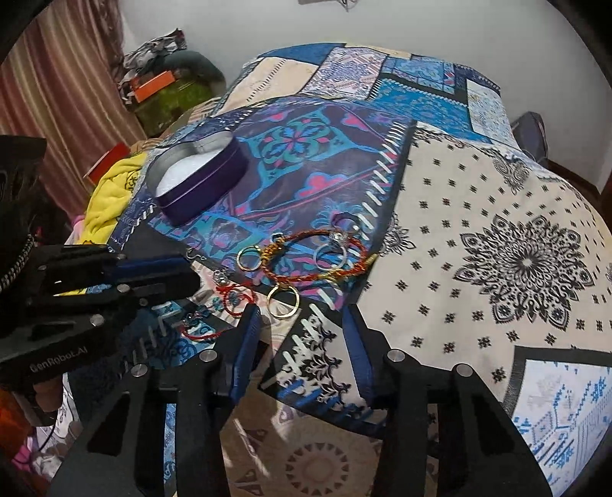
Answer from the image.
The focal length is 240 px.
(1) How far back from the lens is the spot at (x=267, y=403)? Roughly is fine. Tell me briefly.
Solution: Maybe 10 cm.
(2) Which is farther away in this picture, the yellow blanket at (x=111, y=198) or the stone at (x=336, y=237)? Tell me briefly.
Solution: My answer is the yellow blanket.
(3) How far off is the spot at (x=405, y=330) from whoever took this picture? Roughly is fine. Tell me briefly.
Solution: It's 12 cm away.
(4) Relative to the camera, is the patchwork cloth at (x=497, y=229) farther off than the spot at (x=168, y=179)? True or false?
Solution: False
